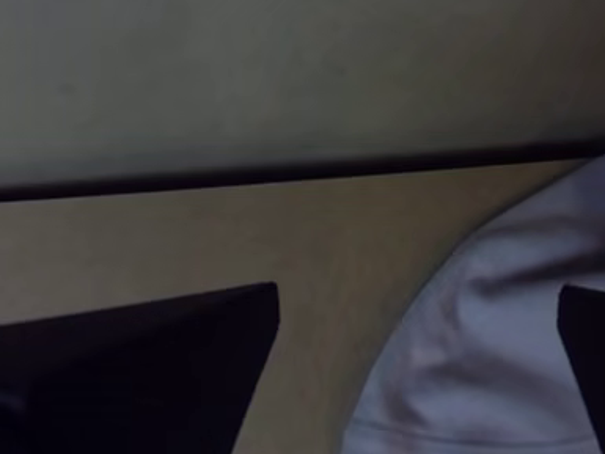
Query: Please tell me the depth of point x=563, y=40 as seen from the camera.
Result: 19.7 cm.
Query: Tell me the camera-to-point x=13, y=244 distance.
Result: I'd say 26.6 cm.
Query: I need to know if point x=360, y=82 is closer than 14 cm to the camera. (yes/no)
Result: no
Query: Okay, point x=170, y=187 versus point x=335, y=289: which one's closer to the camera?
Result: Point x=335, y=289, it seems.
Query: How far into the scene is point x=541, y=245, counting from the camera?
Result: It's about 23.1 cm away.
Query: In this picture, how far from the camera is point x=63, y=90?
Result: Point x=63, y=90 sits about 22.6 cm away.
